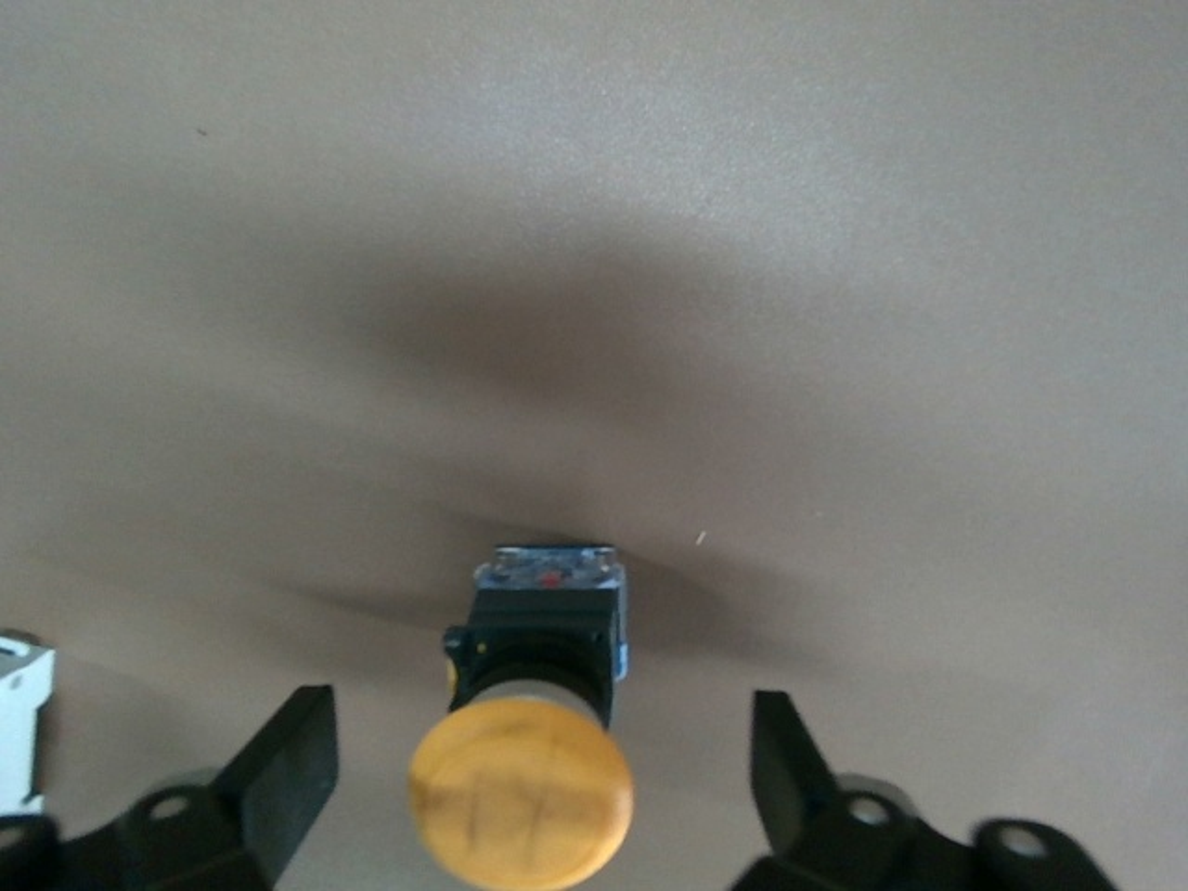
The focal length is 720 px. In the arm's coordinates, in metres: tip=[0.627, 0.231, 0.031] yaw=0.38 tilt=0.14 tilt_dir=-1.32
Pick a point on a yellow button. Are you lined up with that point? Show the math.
Yellow button: pixel (522, 804)
Going straight down, the gripper lands at: (551, 709)
Gap right in the image ≈ -0.002 m
Gap up in the image ≈ 0.012 m, after correcting for the viewing angle (in raw pixels, the point is below the landing spot)
Image right, in the arm's axes = (cos(yaw), sin(yaw)) = (cos(0.38), sin(0.38)) = (0.929, 0.371)
Image up, in the arm's axes = (-sin(yaw), cos(yaw)) = (-0.371, 0.929)
Move = gap right * image right + gap up * image up = -0.002 * (0.929, 0.371) + 0.012 * (-0.371, 0.929) = (-0.006, 0.010) m
Goal = tip + move = (0.627, 0.231) + (-0.006, 0.010) = (0.621, 0.241) m
Distance to move = sqrt((-0.006)^2 + 0.010^2) = 0.012 m
Lined up (within 0.02 m)? 0.012 < 0.02, so yes
